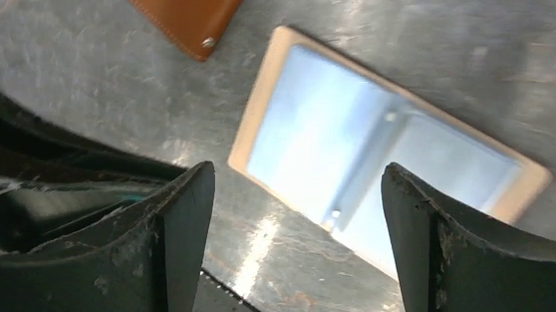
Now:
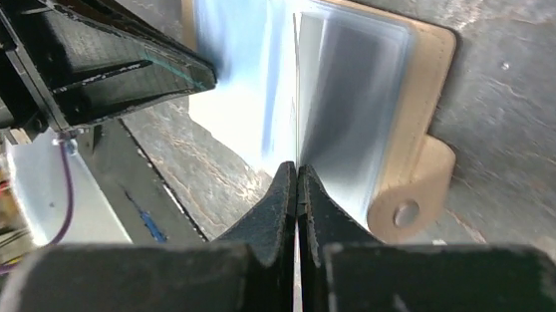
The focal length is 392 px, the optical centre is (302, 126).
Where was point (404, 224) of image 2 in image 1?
hidden
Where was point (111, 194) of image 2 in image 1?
hidden
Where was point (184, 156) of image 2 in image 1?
hidden
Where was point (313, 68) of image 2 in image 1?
[365, 124]
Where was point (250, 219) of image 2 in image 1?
on the gripper
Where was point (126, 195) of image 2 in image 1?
hidden
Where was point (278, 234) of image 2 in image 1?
on the gripper
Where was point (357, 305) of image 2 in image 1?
on the gripper
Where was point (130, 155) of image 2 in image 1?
hidden
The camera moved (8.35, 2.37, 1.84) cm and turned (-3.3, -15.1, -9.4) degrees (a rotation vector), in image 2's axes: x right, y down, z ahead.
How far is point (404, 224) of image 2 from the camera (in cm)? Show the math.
Same point in image 1: hidden, so can't triangulate
Estimated depth ~ 16.2 cm
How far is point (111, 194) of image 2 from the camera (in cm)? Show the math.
Same point in image 1: hidden, so can't triangulate
Estimated depth ~ 41.0 cm
